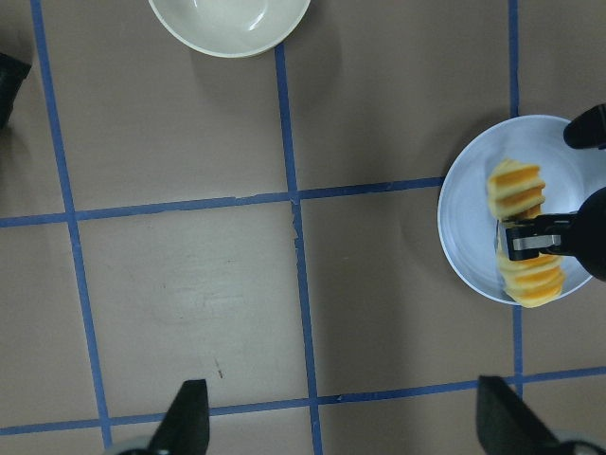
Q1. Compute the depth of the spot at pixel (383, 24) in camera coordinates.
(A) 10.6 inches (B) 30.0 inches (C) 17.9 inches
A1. (C) 17.9 inches

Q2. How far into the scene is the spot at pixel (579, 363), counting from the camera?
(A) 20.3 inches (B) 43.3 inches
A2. (A) 20.3 inches

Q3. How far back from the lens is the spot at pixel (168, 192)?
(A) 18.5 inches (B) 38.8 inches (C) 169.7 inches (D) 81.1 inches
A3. (A) 18.5 inches

